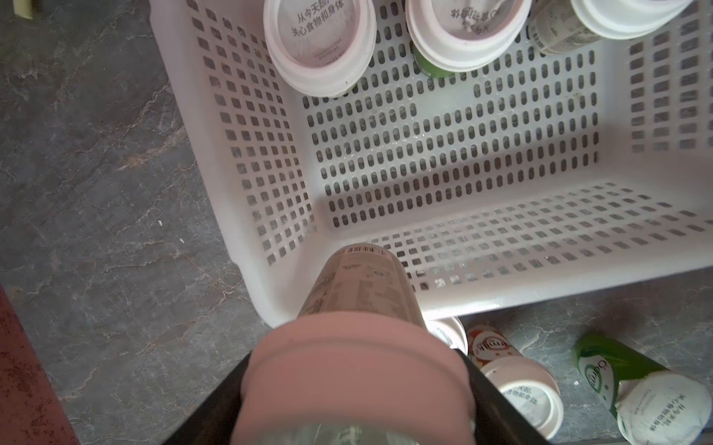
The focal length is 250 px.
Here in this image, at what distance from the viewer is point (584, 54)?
21.1 cm

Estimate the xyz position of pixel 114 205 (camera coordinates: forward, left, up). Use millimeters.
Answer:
(277, 266, 15)

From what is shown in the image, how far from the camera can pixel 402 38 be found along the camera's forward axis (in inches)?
8.56

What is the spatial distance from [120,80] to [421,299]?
342 mm

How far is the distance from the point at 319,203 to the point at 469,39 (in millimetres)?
170

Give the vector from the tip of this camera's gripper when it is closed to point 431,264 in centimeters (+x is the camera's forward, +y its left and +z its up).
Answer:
(9.5, -5.8, 1.9)

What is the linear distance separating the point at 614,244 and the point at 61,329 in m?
0.573

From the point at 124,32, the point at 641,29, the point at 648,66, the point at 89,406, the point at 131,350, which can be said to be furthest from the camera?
the point at 89,406

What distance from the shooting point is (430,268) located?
0.609 feet

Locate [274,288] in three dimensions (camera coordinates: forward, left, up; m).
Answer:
(0.173, 0.055, -0.044)

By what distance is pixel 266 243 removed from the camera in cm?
17.6

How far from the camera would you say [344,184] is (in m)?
0.250

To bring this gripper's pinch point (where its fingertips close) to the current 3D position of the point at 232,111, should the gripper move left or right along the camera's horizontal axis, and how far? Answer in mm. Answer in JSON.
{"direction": "left", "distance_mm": 82}

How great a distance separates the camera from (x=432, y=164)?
0.243 meters

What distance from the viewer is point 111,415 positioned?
339 millimetres

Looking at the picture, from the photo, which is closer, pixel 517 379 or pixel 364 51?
pixel 364 51

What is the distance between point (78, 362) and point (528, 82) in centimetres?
59.5

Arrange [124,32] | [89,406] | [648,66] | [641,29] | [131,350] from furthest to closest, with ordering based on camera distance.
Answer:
[89,406], [131,350], [124,32], [648,66], [641,29]

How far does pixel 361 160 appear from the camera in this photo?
0.245 meters

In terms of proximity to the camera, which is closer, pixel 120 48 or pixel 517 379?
pixel 517 379

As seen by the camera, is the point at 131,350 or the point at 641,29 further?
the point at 131,350

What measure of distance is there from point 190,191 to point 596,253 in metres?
0.350

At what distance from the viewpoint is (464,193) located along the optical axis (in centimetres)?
24.3

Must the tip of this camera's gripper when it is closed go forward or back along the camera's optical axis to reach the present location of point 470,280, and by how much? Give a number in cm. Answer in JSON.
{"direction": "forward", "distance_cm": 7.3}

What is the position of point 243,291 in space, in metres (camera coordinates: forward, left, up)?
(0.287, 0.127, -0.077)

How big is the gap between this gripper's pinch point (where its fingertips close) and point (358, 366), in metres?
0.045

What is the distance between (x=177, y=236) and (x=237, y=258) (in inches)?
6.64
